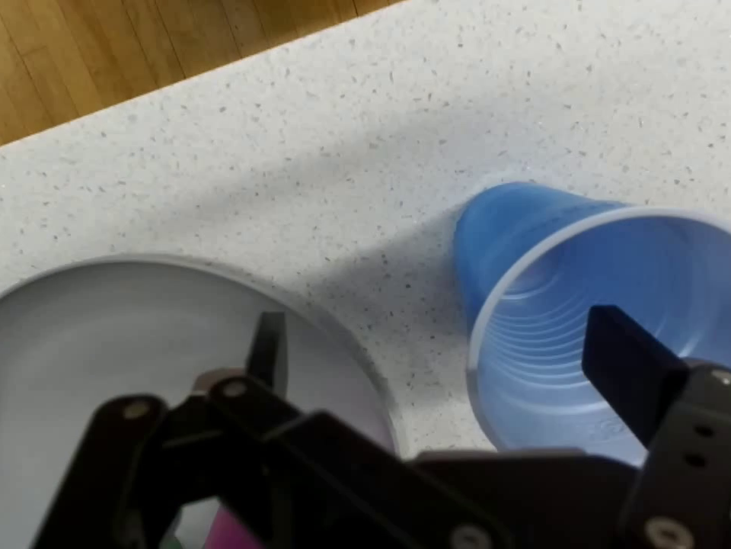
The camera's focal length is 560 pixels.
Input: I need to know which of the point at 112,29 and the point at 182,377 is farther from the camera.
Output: The point at 112,29
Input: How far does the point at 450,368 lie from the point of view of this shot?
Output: 30.2 centimetres
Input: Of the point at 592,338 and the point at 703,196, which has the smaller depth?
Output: The point at 592,338
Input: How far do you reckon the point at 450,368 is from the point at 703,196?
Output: 14.5 centimetres
